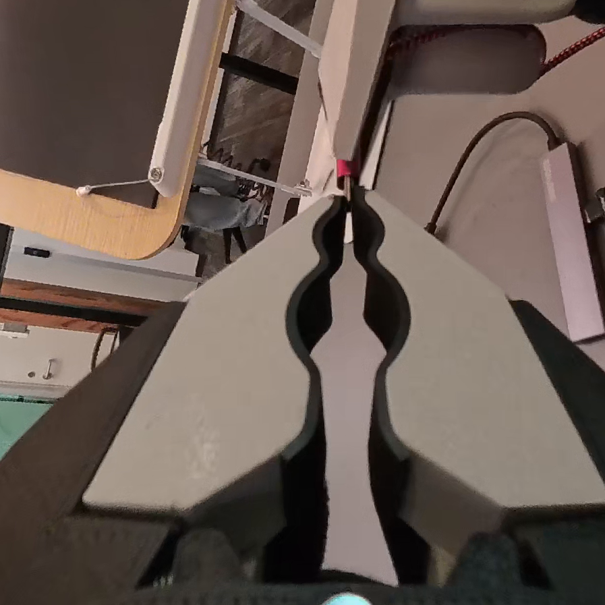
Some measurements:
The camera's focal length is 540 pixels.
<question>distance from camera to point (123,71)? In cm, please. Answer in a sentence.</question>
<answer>In this image, the depth of point (123,71) is roughly 47cm.</answer>
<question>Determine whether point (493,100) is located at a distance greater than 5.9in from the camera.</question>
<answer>yes</answer>
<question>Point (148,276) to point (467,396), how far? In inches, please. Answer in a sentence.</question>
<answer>Point (467,396) lies at a distance from point (148,276) of about 166in.</answer>
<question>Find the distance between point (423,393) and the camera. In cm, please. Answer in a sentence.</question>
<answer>Point (423,393) is at a depth of 8cm.</answer>
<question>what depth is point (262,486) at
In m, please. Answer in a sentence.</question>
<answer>Looking through the camera, point (262,486) is about 0.07m away.</answer>
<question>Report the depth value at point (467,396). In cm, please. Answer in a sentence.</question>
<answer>The camera is separated from point (467,396) by 8cm.</answer>
